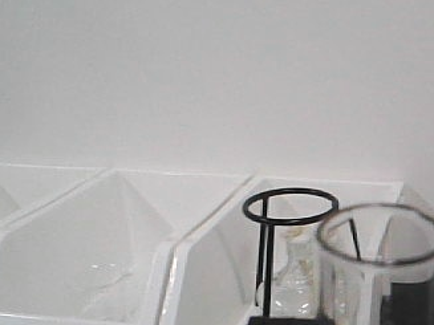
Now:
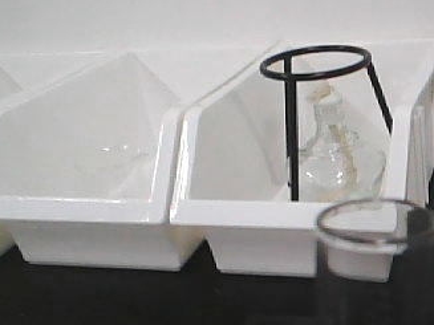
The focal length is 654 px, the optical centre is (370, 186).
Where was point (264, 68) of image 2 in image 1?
[246, 208]
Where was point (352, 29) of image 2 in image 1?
[322, 169]
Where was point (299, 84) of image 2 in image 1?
[276, 228]
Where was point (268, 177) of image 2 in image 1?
[240, 300]
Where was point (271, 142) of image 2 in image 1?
[243, 266]
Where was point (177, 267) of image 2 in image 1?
out of view
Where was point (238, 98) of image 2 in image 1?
[220, 231]
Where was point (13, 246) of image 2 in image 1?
out of view
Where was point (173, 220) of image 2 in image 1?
out of view
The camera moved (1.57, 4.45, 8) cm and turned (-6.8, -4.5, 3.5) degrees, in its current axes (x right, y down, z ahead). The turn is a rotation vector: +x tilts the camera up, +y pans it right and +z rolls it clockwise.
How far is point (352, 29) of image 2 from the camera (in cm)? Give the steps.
Match in image 1: (322, 169)
Lens distortion: small
Corrected for the turn = (322, 169) rotated by (6.8, 4.5, -3.5) degrees = (370, 92)
Disparity in y = 92 - 29 = 63 px
Pixels from centre = 92 - 186 = -94 px
Depth = (focal length * move down - pixels from centre * move ahead) / disparity = (654 * 4.45 - (-94) * 8) / 63 = (2910.3 - (-752)) / 63 = 3662.3 / 63 = 58.1 cm
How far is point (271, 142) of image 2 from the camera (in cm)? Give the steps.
Match in image 1: (243, 266)
Lens distortion: small
Corrected for the turn = (243, 266) rotated by (6.8, 4.5, -3.5) degrees = (299, 193)
Disparity in y = 193 - 142 = 51 px
Pixels from centre = 193 - 186 = 7 px
Depth = (focal length * move down - pixels from centre * move ahead) / disparity = (654 * 4.45 - 7 * 8) / 51 = (2910.3 - 56) / 51 = 2854.3 / 51 = 56.0 cm
